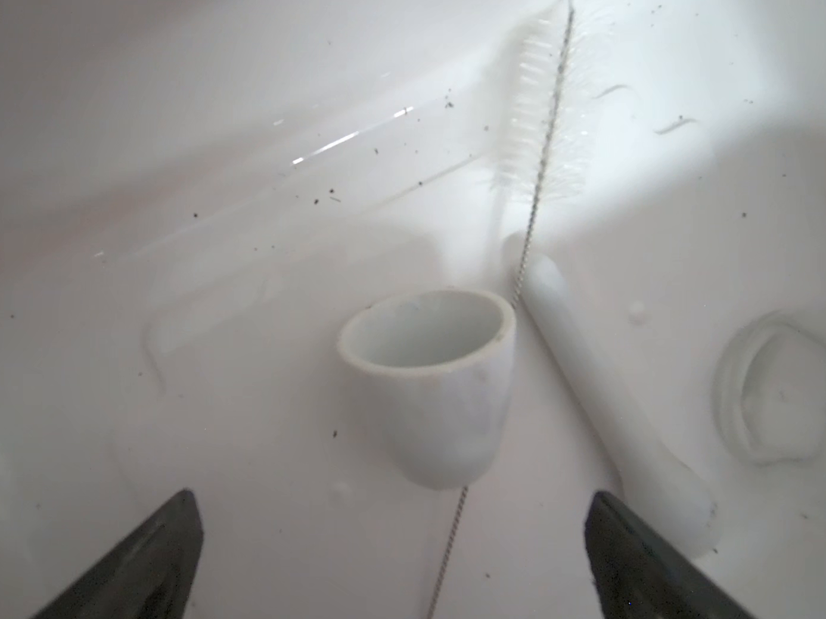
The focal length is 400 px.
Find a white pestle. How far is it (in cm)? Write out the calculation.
Location: (668, 495)
Edge pixels: (523, 285), (705, 551)
Apparent size = √((705 - 523)² + (551 - 285)²) = 322 px
True size ≈ 10.3 cm
Depth = focal length × true size / apparent size = 400 × 10.3 / 322 = 12.8 cm
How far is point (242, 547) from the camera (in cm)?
11.1
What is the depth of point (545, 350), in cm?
12.4
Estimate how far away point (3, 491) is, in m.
0.100
